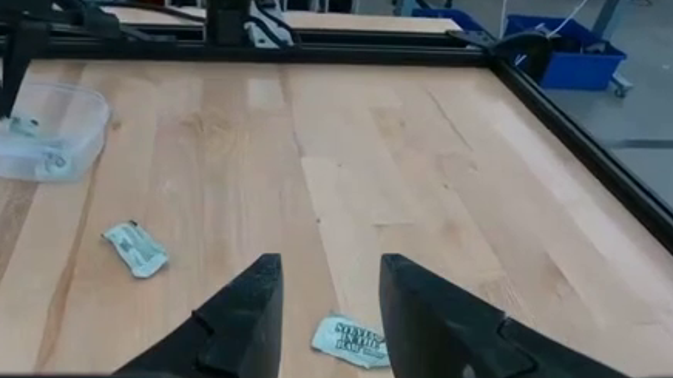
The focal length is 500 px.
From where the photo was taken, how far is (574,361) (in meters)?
0.07

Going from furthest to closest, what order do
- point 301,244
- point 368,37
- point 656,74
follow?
point 656,74 → point 368,37 → point 301,244

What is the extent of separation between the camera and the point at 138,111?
508 mm

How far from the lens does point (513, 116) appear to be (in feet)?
2.01

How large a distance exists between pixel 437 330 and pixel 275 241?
322 mm

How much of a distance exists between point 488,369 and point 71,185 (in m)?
0.42

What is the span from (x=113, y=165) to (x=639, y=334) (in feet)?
1.44

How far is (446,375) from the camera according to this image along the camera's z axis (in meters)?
0.07

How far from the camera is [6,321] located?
0.971 feet

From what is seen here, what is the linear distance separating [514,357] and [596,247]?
0.43 metres

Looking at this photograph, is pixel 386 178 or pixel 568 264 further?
pixel 386 178

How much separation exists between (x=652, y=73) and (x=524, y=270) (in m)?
3.19

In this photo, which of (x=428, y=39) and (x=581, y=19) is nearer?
(x=428, y=39)

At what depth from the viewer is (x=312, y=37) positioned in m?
0.68

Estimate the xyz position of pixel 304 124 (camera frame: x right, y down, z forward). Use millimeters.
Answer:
(-36, -70, 536)

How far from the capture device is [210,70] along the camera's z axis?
60.3cm

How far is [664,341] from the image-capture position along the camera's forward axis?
1.235 feet

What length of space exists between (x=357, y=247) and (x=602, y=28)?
3.04m

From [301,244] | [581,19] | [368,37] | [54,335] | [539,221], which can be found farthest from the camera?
[581,19]

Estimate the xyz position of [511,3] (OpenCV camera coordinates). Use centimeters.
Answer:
(114.4, -122.7, 343.3)

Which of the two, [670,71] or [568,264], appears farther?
[670,71]

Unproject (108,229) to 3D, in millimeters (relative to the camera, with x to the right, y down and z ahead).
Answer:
(-179, 31, 373)

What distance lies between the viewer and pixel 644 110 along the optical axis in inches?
103.98
